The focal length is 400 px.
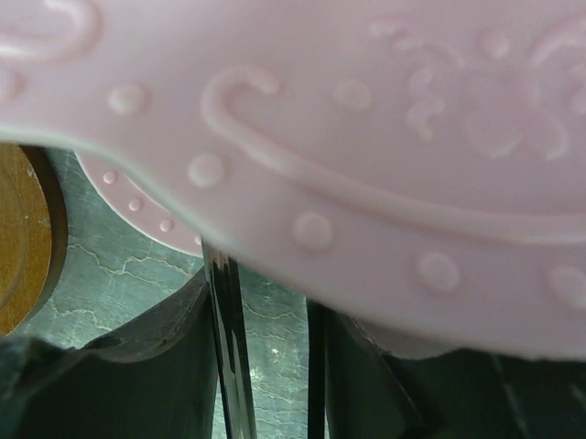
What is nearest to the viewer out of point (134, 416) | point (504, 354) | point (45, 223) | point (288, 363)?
point (504, 354)

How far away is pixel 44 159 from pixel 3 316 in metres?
0.06

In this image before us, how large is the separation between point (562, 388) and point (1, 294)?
0.584 ft

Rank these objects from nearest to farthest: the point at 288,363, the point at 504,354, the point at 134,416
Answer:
the point at 504,354 → the point at 134,416 → the point at 288,363

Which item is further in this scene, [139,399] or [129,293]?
[129,293]

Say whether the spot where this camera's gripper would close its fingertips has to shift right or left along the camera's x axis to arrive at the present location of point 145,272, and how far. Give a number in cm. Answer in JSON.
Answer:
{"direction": "left", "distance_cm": 5.0}

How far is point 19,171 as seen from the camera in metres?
0.14

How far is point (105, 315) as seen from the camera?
0.16 metres

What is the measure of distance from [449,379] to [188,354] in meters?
0.05

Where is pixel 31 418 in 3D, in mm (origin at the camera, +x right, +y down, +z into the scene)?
(-23, 18, 34)

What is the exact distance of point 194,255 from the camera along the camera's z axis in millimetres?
155

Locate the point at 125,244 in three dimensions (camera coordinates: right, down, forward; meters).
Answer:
(-0.067, 0.010, 0.154)

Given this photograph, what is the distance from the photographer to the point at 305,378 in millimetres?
167

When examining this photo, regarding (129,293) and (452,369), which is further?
(129,293)

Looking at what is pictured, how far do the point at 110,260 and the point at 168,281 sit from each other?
0.03 m

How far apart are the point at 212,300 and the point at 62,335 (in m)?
0.09

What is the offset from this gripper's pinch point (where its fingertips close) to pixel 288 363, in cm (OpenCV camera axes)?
(0.8, 4.3, 1.7)

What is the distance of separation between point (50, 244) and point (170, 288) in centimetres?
4.8

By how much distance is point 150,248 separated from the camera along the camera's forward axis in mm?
154

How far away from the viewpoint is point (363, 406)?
0.223 feet

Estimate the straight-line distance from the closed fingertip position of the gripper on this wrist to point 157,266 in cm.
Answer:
4.6

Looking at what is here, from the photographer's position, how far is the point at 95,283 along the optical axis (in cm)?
15.7

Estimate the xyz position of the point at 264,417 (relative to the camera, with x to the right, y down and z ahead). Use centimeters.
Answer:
(-1.3, 8.6, 17.0)

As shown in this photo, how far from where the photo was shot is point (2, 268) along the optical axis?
145mm

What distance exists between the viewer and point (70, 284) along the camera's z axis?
0.512 feet

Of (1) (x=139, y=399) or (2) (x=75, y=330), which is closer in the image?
(1) (x=139, y=399)
